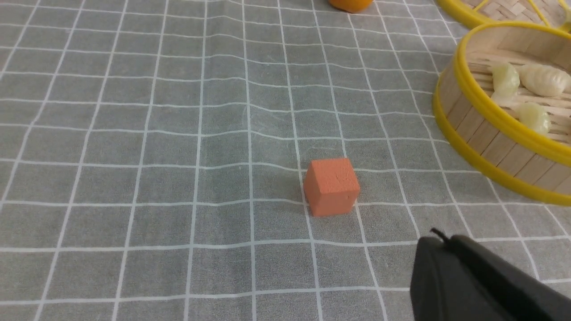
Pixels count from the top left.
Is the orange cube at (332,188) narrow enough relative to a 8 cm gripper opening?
Yes

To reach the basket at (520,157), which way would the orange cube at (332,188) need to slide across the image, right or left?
Right

